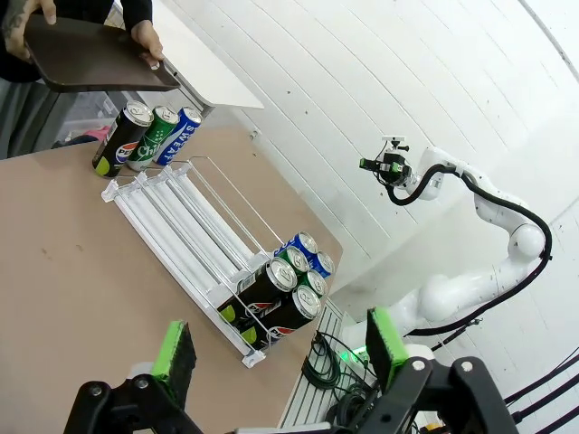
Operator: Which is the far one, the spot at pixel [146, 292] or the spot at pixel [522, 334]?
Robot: spot at pixel [522, 334]
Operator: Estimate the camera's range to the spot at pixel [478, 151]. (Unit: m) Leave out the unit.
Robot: 1.71
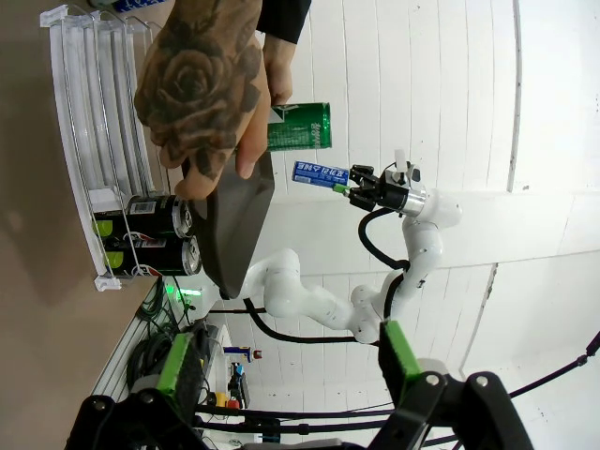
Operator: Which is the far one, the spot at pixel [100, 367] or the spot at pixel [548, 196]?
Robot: spot at pixel [548, 196]
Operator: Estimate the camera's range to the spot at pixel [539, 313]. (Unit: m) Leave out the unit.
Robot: 2.58
